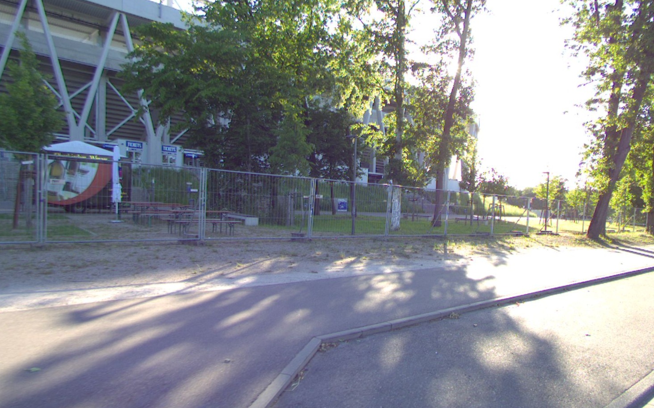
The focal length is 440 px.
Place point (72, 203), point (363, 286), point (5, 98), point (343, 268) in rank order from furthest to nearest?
point (72, 203) > point (5, 98) > point (343, 268) > point (363, 286)

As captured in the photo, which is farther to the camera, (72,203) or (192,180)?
(192,180)

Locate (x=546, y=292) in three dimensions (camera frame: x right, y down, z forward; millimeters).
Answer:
(3963, 1529, 7876)

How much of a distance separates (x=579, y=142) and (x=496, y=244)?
12.2 m

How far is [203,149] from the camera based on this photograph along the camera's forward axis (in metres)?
25.6

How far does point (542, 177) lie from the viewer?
4150 cm

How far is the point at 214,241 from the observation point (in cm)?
1257

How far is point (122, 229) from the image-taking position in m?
15.2

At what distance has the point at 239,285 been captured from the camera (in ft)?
22.8

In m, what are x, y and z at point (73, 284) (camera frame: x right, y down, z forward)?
(-3.62, 1.11, 6.39)

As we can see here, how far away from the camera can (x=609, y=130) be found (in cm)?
2270

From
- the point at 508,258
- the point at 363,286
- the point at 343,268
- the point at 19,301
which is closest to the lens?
the point at 19,301

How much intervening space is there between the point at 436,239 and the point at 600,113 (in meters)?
14.3

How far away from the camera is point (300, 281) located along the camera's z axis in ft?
24.6

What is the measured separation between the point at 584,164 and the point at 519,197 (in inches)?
124

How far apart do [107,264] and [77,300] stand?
8.01 feet

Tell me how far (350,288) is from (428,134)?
68.5 ft

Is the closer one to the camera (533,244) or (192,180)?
(533,244)

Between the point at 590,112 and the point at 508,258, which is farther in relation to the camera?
the point at 590,112

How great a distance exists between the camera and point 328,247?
473 inches

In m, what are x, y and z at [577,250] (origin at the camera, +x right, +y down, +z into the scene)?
(8.99, 1.59, 15.66)

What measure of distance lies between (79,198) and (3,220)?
21.0 ft

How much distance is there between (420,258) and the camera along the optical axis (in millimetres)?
10894
